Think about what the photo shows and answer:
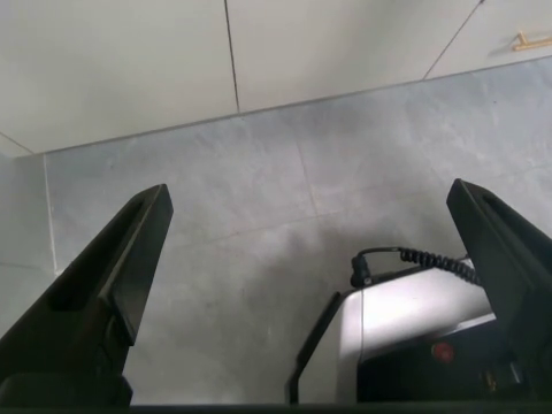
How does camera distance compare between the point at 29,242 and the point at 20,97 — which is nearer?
the point at 20,97

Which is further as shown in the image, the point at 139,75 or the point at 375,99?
the point at 375,99

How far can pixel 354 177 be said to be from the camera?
79.1 cm

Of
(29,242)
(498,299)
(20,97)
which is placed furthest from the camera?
(29,242)

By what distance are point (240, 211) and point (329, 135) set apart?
0.25 m

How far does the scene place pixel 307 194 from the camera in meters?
0.78

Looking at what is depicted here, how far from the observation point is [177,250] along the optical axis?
2.439 ft

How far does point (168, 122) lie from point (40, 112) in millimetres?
187

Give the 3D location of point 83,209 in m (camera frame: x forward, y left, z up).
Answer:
(0.726, 0.373, -0.006)

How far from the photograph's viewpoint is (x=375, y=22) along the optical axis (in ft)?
1.69

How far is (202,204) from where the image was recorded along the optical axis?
0.76 meters

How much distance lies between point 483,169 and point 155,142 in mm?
707

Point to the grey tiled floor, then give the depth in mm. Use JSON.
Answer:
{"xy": [261, 150], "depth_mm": 776}

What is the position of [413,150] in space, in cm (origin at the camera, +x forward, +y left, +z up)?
(80.9, -29.9, 12.4)

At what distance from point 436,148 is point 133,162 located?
63.9cm

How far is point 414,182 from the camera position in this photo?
801 mm

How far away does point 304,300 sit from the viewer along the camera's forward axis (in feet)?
2.44

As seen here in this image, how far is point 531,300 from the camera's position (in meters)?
0.09
